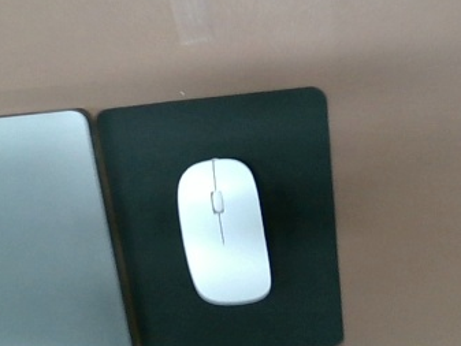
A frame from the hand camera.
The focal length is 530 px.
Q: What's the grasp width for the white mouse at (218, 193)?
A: roughly 58 millimetres
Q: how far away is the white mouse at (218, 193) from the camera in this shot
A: Its depth is about 371 millimetres.
